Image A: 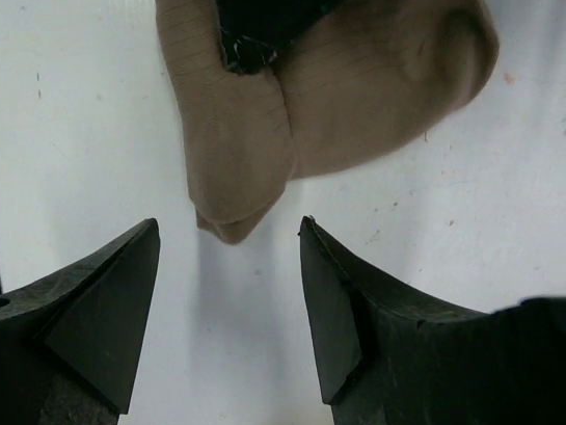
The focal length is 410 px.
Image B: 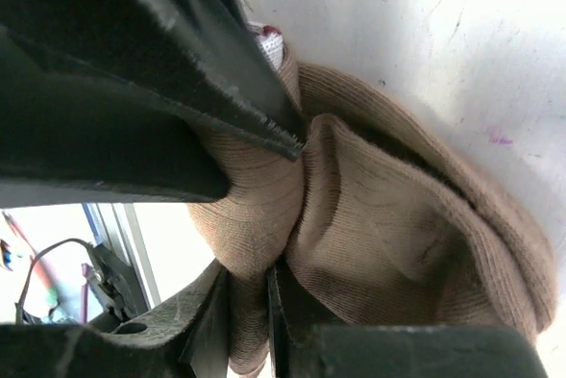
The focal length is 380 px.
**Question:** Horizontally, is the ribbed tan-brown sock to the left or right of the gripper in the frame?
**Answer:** Right.

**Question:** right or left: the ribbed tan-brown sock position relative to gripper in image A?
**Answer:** Right.

